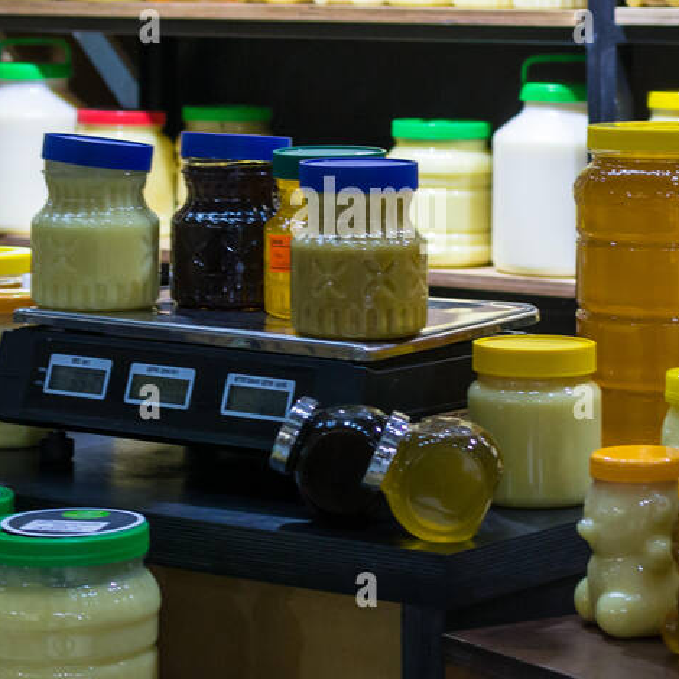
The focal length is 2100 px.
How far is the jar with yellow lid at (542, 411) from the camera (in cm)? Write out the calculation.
Endpoints: (537, 334), (537, 508)
Actual size ≈ 14.0 cm
Size in pixels = 508 - 334 = 174 px
Depth = focal length · actual size / size in pixels = 2100 · 14.0 / 174 = 169.0 cm
